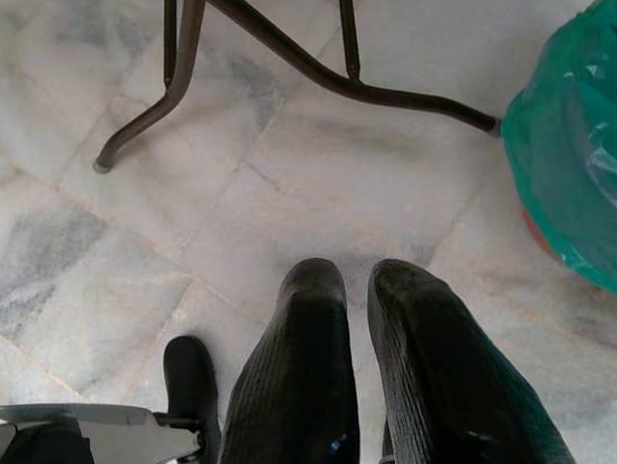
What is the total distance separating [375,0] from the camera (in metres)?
0.763

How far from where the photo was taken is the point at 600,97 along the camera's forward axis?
38.8 centimetres

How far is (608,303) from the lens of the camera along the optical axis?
62.3 cm

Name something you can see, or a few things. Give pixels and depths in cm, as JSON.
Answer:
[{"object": "pale tiled floor", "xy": [60, 235], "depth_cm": 75.7}]

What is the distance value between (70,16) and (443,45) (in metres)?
0.704

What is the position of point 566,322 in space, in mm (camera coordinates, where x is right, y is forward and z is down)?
(344, 625, 121)

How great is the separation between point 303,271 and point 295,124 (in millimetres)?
673

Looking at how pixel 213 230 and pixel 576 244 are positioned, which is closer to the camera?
pixel 576 244

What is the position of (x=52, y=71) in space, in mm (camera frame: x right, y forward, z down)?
(-486, 855, -305)

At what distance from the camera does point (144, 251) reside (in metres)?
0.725

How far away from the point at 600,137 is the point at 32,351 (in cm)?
80.4

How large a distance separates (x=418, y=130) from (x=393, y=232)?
162 millimetres

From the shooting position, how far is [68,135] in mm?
807

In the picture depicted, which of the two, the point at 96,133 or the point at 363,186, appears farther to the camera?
the point at 96,133

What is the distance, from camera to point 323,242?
68.7cm

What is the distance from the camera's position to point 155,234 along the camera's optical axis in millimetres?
729

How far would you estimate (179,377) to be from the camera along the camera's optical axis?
0.623 metres

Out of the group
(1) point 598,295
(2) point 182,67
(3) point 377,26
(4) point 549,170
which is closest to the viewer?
(4) point 549,170
